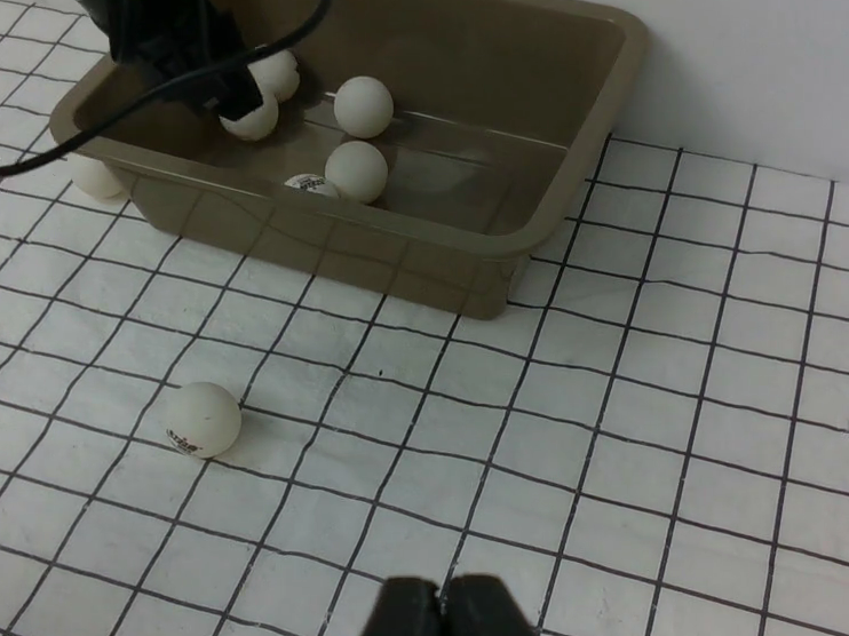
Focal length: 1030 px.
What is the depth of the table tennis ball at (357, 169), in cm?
64.4
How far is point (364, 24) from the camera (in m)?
0.70
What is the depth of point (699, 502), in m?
0.52
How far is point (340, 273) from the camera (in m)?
0.62
